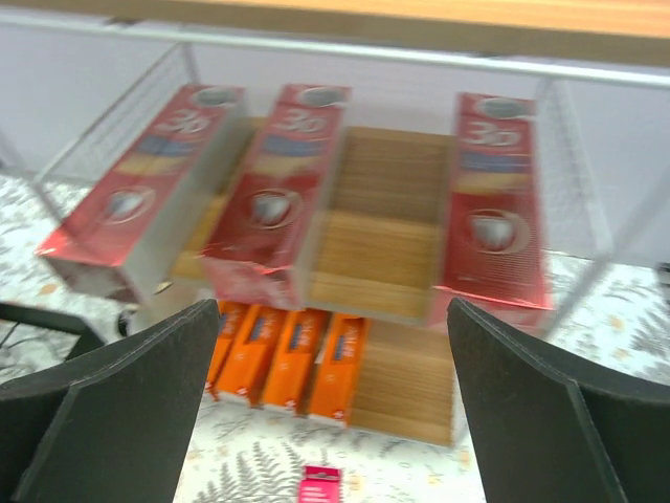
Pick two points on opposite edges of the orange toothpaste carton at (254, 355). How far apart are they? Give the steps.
Actual size ≈ 4.6 cm
Endpoints: (231, 347), (271, 361)
Apparent size = √((271 − 231)² + (361 − 347)²) = 42 px
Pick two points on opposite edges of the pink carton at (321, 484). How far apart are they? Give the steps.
Actual size ≈ 3.7 cm
Endpoints: (299, 484), (339, 484)
Apparent size = 339 − 299 = 40 px
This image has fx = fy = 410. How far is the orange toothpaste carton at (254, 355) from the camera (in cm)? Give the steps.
Distance = focal length × actual size ÷ apparent size = 410 × 4.6 ÷ 42 = 44.9 cm
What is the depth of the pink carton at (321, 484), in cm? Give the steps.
Distance = focal length × actual size ÷ apparent size = 410 × 3.7 ÷ 40 = 37.9 cm
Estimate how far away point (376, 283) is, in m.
0.258
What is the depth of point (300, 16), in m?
0.128
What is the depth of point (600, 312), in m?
0.530
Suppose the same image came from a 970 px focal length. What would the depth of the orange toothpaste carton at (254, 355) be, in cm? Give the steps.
Distance = focal length × actual size ÷ apparent size = 970 × 4.6 ÷ 42 = 106.2 cm
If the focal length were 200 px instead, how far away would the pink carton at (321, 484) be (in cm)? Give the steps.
Distance = focal length × actual size ÷ apparent size = 200 × 3.7 ÷ 40 = 18.5 cm
